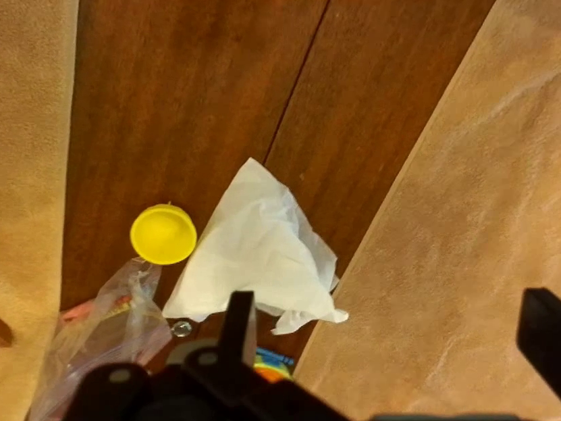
Operator: Is the yellow bowl more than 6 inches wide, edge to edge?
Robot: No
Operator: I want to know how far the white cloth at (260, 252) is from the yellow bowl at (163, 234).
Robot: Straight-line distance, the white cloth to the yellow bowl: 4.0 inches.
Operator: Please report the distance between the lens and the yellow bowl.
Robot: The distance from the camera to the yellow bowl is 18.7 inches.
